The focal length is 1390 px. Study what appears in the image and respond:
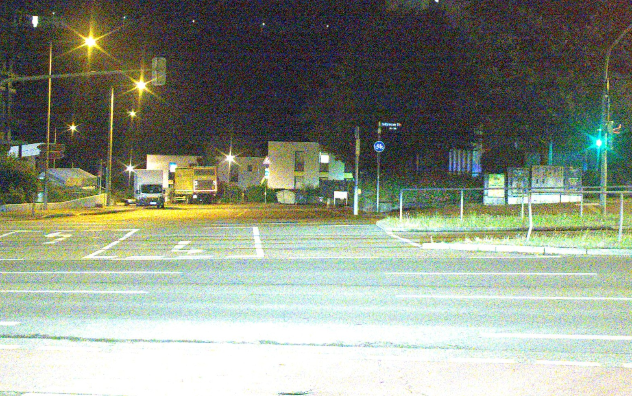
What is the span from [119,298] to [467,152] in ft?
177

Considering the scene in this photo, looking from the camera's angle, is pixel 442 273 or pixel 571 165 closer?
pixel 442 273

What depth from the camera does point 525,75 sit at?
166 ft

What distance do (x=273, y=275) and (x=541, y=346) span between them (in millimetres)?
7752

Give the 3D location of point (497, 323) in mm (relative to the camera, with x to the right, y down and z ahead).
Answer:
(1875, 1290, 14409)

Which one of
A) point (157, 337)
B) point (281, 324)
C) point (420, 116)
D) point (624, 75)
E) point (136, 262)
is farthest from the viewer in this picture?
point (420, 116)

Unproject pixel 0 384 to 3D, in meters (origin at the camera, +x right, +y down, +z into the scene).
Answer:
(-2.24, 1.31, 9.93)

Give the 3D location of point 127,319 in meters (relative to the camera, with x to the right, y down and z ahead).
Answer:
(-1.93, 1.23, 14.29)

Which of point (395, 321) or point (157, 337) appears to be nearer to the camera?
point (157, 337)

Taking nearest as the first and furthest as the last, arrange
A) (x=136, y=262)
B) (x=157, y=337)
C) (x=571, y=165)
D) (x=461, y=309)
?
(x=157, y=337), (x=461, y=309), (x=136, y=262), (x=571, y=165)

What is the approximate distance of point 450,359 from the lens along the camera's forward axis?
466 inches

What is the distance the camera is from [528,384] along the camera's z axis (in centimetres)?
1041

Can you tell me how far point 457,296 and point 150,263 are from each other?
23.6 feet

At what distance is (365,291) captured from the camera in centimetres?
1756

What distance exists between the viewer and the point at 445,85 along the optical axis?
57.4 metres

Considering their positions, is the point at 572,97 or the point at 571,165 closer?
the point at 572,97

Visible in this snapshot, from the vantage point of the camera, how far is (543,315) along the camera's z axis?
15.2m

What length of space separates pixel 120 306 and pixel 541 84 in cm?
3680

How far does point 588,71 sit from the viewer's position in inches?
2044

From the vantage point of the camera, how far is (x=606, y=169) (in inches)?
2182

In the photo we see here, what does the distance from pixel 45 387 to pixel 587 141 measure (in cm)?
4258

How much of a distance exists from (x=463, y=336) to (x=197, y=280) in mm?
6458

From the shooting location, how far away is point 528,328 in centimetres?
1403
